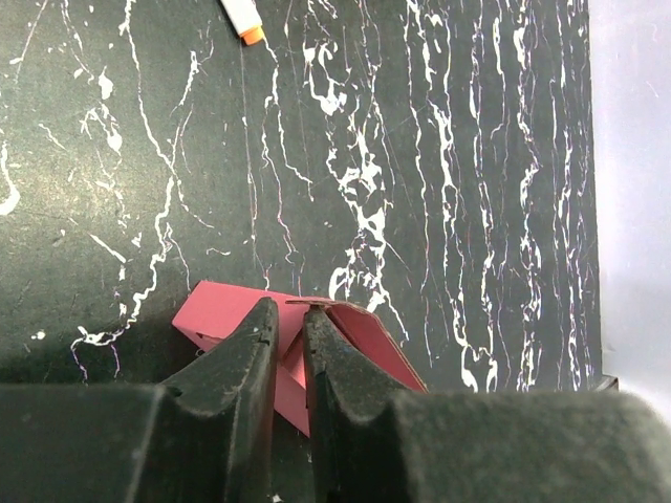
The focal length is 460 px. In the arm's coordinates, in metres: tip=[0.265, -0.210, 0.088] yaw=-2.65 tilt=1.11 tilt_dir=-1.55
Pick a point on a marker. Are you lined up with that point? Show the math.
Marker: at (245, 28)
Going straight down, the gripper lands at: (191, 301)
Error right in the picture ≈ 0.028 m
Error up in the picture ≈ 0.133 m
Picture right, in the arm's axes = (cos(yaw), sin(yaw)) = (cos(-2.65), sin(-2.65)) = (-0.882, -0.472)
Picture up, in the arm's axes = (-sin(yaw), cos(yaw)) = (0.472, -0.882)
Move = error right × picture right + error up × picture up = 0.028 × (-0.882, -0.472) + 0.133 × (0.472, -0.882) = (0.038, -0.131) m
New position = tip + move = (0.265, -0.210) + (0.038, -0.131) = (0.303, -0.341) m
Distance to move = √(0.038² + (-0.131)²) = 0.136 m
Lined up (within 0.02 m)? 0.136 ≥ 0.02, so no
